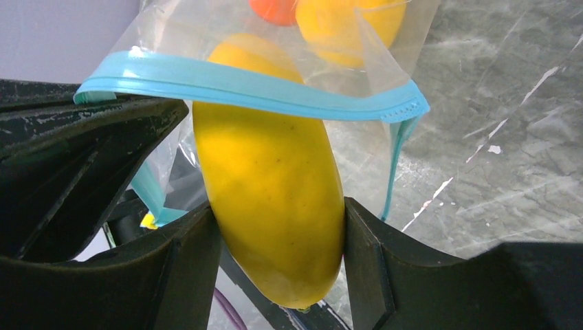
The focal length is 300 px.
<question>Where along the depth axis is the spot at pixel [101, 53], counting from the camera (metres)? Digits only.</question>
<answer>0.494</answer>
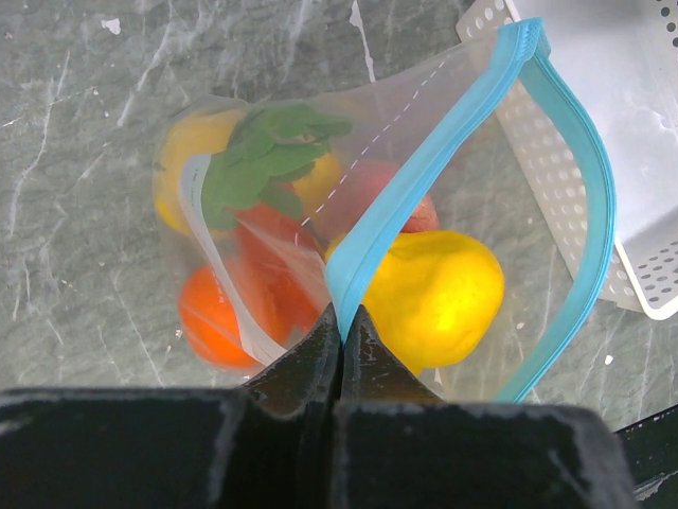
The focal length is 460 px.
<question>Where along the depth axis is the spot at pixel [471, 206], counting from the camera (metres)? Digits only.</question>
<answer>0.390</answer>
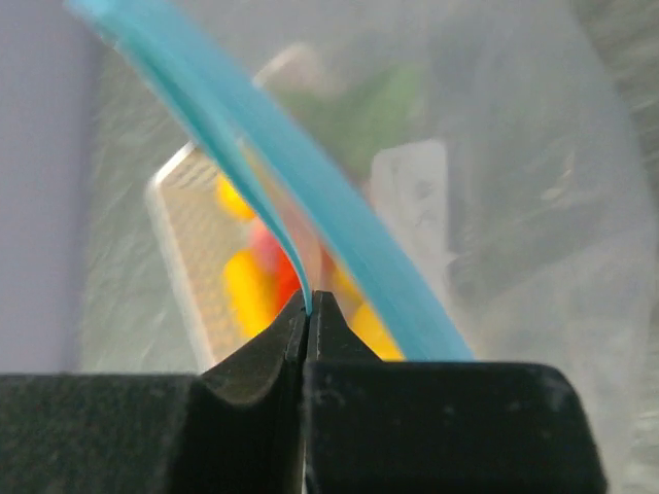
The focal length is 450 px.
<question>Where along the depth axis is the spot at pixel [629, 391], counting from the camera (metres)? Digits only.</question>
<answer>0.291</answer>
